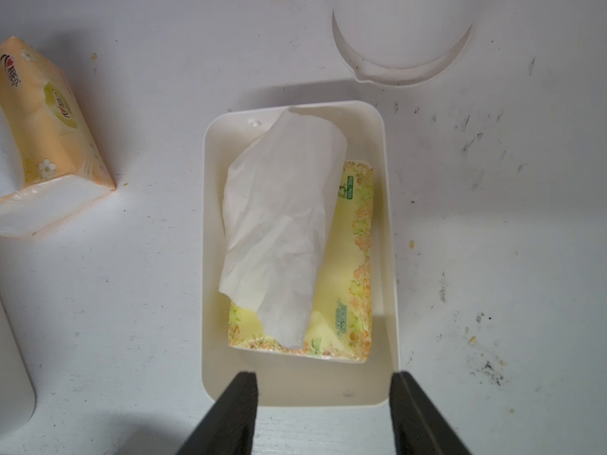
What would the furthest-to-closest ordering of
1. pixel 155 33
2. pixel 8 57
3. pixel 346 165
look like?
pixel 155 33 > pixel 8 57 > pixel 346 165

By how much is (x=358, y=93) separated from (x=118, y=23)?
0.837 ft

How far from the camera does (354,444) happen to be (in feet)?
0.723

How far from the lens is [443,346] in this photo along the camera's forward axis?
0.219 m

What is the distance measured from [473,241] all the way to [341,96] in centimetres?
16.2

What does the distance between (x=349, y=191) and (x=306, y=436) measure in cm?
18.3

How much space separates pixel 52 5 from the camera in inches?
12.33

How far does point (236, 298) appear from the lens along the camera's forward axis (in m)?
0.191

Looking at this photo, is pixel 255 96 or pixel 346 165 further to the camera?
pixel 255 96

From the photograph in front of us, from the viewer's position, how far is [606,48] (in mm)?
226

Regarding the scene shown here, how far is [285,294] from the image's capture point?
16.4 centimetres

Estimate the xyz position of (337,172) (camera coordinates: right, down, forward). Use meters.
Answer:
(0.022, -0.032, 0.177)

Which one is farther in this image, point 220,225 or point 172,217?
point 172,217

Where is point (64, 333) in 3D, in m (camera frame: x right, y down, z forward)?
(-0.211, 0.088, 0.266)

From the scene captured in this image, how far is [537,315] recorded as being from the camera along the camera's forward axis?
21.1cm

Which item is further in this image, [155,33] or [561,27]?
[155,33]

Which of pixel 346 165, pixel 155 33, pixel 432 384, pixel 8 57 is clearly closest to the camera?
pixel 346 165

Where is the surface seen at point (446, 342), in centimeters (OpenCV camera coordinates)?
(11.3, 8.5, 21.9)

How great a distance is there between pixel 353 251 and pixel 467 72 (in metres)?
0.188

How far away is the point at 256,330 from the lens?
0.620 feet

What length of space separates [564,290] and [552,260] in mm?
23

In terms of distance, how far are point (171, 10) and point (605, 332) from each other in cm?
46.4

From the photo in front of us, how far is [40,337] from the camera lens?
0.269 metres
